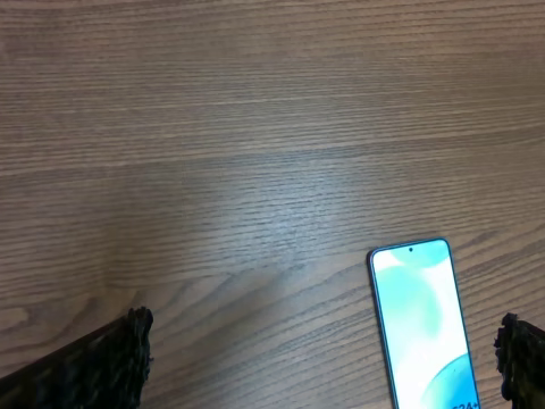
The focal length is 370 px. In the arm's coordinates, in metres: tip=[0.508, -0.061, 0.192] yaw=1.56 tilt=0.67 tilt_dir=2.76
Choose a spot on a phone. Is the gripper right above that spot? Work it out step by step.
Phone: pixel (432, 378)
Going straight down, the gripper lands at: (253, 288)
Gap right in the picture ~ 0.148 m
Gap up in the picture ~ -0.073 m
Picture right, in the arm's axes = (cos(yaw), sin(yaw)) = (cos(1.56), sin(1.56)) = (0.011, 1.000)
Picture up, in the arm's axes = (-sin(yaw), cos(yaw)) = (-1.000, 0.011)
Move = gap right * picture right + gap up * picture up = 0.148 * (0.011, 1.000) + (-0.073) * (-1.000, 0.011) = (0.075, 0.147) m
New position = tip + move = (0.508, -0.061) + (0.075, 0.147) = (0.583, 0.086) m
Length of the move = sqrt(0.075**2 + 0.147**2) = 0.165 m
Lined up (within 0.02 m)? 0.165 >= 0.02, so no
